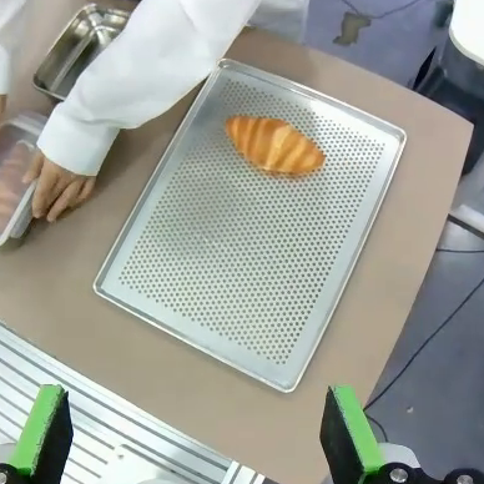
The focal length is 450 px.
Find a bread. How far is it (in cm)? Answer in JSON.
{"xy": [272, 145], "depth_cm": 58.1}
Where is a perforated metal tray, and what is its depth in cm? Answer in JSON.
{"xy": [233, 257], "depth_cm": 60.8}
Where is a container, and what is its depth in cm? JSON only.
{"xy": [97, 24], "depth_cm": 69.6}
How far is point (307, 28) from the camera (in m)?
1.668
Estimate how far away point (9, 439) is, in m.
0.753
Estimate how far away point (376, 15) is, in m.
1.638
